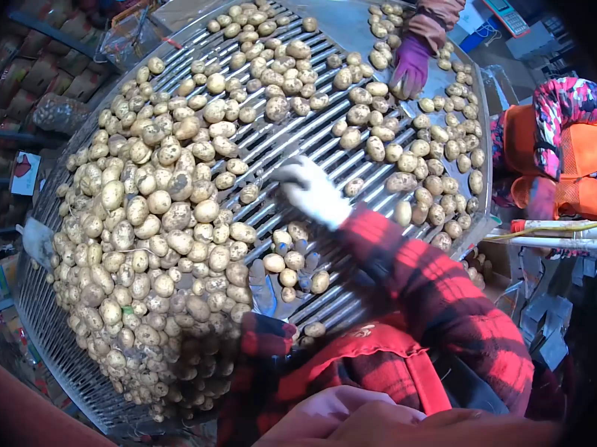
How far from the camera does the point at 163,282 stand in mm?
378

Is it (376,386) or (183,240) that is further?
(183,240)

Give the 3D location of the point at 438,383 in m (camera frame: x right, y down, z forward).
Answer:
(0.133, 0.144, 0.142)

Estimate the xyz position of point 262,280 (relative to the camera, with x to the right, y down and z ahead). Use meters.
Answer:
(-0.062, 0.100, 0.388)

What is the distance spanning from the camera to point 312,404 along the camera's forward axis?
0.133 metres

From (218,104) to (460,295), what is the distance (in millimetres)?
549

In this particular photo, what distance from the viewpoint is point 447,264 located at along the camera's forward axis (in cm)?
30.8

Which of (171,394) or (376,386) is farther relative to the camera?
(171,394)

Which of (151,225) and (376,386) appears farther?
(151,225)

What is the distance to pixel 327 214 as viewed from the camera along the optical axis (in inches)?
15.13

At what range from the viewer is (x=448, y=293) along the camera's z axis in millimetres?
239

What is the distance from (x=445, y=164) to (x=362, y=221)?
0.367 metres

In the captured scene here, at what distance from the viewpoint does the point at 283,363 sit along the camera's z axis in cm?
37.3

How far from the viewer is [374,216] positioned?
1.248ft

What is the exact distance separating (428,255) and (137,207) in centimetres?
50.3

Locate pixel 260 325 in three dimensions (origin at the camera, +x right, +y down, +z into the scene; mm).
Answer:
(-67, 188, 385)

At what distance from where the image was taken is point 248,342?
0.373 meters

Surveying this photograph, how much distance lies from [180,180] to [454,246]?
643mm

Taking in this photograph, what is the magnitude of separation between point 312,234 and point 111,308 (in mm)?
453

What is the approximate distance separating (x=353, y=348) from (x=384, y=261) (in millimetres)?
162

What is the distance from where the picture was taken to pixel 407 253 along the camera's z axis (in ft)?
1.116
